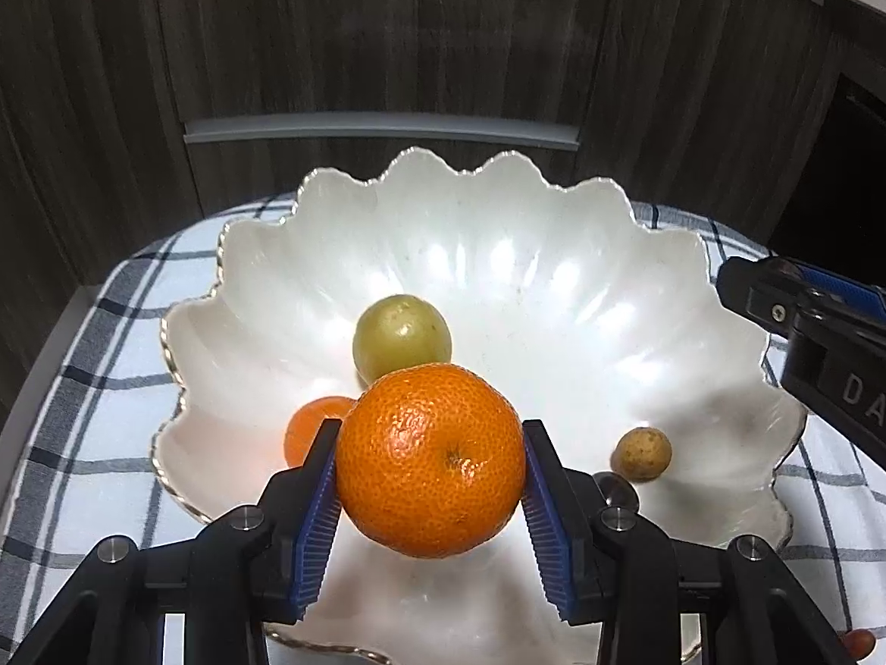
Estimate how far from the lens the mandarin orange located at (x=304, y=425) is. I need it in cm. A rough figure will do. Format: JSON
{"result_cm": 18}
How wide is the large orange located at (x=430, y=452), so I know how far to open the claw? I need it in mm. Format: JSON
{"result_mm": 40}
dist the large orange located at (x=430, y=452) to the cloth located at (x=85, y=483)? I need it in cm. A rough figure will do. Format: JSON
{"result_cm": 21}
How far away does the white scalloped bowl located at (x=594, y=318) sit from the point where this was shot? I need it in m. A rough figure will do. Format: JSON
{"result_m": 0.27}
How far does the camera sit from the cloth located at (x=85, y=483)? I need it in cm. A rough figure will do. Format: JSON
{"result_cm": 18}
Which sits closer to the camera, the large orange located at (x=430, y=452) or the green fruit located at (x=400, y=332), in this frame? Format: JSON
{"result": "large orange"}
